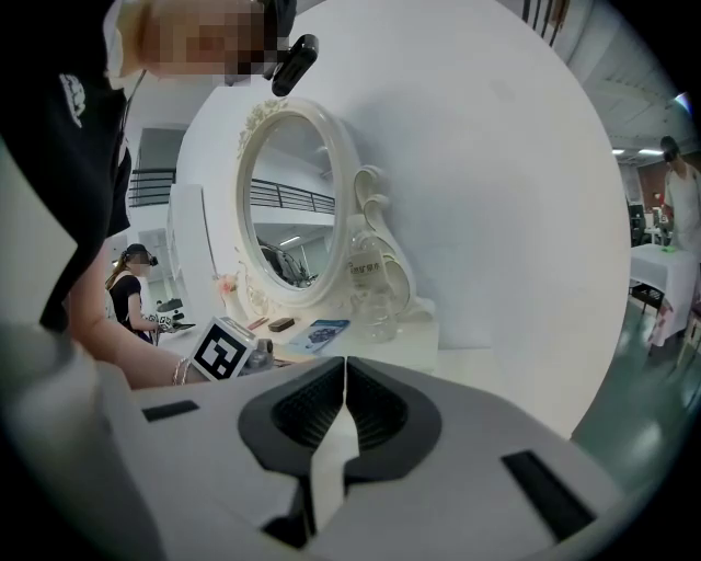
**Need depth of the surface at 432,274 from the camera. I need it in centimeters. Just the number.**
32

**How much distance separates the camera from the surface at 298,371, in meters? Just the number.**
0.08

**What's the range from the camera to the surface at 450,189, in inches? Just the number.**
10

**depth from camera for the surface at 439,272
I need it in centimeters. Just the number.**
31

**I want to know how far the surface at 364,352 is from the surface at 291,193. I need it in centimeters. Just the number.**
49

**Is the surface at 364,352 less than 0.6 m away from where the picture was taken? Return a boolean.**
true

